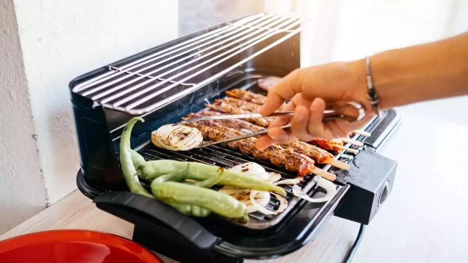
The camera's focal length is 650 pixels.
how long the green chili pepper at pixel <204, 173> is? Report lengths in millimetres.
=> 160
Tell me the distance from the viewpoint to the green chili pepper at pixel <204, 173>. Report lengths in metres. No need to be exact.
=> 0.70
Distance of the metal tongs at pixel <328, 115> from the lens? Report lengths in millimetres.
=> 695
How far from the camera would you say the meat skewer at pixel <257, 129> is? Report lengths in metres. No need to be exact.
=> 0.87
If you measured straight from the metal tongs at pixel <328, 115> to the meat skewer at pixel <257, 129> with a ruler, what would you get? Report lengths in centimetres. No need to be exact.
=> 19
